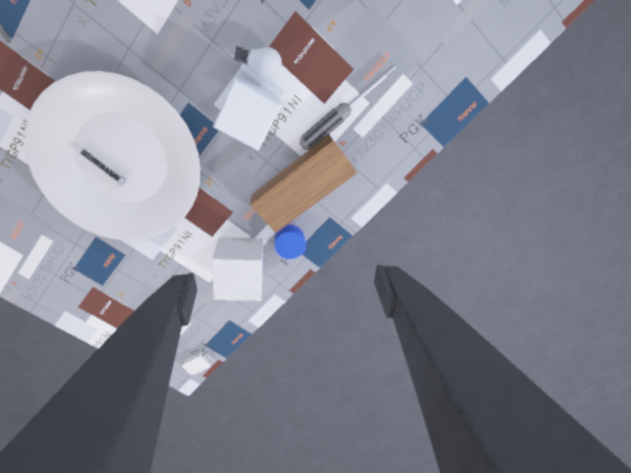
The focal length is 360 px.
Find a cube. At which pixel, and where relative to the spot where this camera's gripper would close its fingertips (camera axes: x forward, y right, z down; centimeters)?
(247,113), offset (12.9, -3.9, -10.7)

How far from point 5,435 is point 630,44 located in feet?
7.657

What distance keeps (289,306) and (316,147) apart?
913 mm

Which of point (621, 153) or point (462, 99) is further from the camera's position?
point (621, 153)

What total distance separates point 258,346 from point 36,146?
1.051 metres

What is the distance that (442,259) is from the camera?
44.96 inches

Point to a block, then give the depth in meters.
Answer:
(303, 184), 0.309 meters

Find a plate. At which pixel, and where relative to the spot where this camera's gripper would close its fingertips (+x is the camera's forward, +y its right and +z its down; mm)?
(118, 142), offset (160, -157, -97)

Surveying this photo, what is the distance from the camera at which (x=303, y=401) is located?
1.369m

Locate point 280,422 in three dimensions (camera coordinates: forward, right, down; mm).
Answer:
(1411, -139, 724)

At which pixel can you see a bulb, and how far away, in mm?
(259, 61), 269 mm

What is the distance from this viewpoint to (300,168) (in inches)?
11.90

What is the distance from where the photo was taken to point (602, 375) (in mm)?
1431

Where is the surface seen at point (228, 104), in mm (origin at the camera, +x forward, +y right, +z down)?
(264, -65, -97)

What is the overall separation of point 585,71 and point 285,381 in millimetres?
1250

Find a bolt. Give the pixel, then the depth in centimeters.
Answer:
(104,167), 30.1 centimeters

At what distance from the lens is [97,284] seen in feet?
1.190

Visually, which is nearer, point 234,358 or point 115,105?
point 115,105

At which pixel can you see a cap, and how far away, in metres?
[289, 242], 0.344 metres

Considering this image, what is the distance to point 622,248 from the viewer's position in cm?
118.4

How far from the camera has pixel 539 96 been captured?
37.54 inches

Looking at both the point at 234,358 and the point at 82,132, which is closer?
the point at 82,132

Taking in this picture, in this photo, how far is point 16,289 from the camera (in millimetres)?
356
